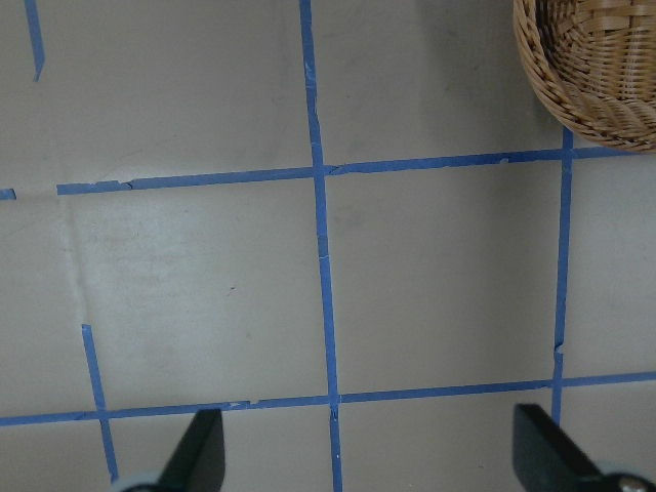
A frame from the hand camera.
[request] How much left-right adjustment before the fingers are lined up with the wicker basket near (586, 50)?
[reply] Maybe 21.4 cm right.
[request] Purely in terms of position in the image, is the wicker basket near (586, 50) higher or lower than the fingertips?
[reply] The wicker basket near (586, 50) is higher in the image.
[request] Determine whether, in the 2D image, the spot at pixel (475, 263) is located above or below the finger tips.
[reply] The spot at pixel (475, 263) appears above the finger tips in the 2D image.
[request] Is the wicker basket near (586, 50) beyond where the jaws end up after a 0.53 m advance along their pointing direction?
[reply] Nope.
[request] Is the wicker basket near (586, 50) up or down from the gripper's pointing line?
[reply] The gripper should go up.
